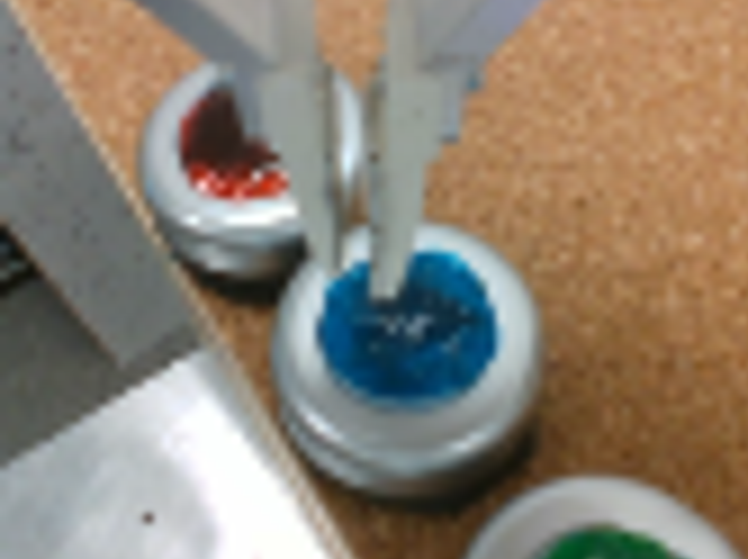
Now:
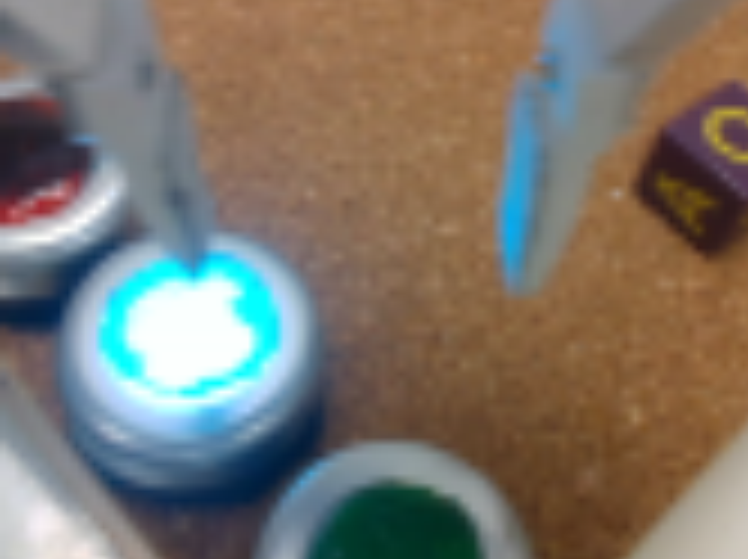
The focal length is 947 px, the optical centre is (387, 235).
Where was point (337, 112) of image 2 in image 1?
[576, 103]
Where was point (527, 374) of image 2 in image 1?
out of view
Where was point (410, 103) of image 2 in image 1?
[658, 98]
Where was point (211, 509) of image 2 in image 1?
[410, 518]
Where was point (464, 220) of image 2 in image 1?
[711, 233]
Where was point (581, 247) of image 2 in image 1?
out of view
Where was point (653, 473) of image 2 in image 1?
out of view
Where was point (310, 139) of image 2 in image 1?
[544, 131]
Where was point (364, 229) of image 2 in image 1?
[596, 234]
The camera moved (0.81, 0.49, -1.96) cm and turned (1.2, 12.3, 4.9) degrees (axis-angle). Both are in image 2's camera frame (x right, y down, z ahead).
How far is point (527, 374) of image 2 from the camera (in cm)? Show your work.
In image 1: out of view, so can't triangulate
Depth ≈ 28.8 cm
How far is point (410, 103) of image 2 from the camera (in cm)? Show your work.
In image 1: (658, 98)
Lens distortion: small
Corrected for the turn = (658, 98) rotated by (-1.2, -12.3, -4.9) degrees = (436, 109)
Shift in x = 436 - 410 = 26 px
Pixels from centre = 436 - 387 = 49 px
Depth = (focal length * move right - pixels from centre * move ahead) / shift = (947 * 0.81 - 49 * (-1.96)) / 26 = (767.07 - (-96.04)) / 26 = 863.11 / 26 = 33.2 cm
